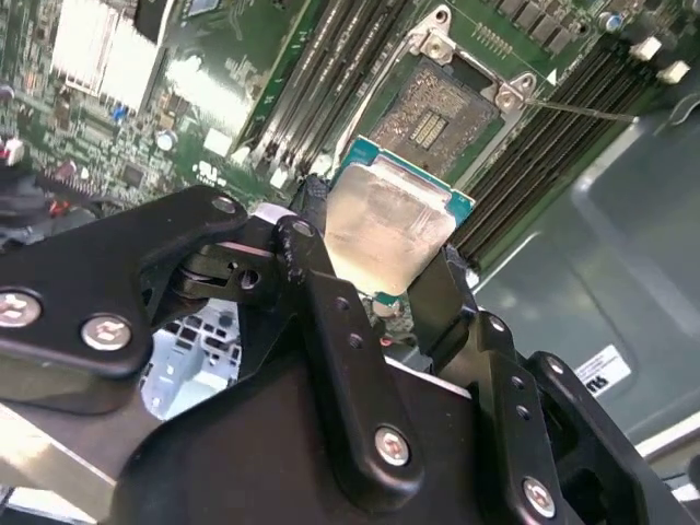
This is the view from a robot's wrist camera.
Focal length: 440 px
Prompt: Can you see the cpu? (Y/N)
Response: Y

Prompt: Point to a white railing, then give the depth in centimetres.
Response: I can't spot any white railing.

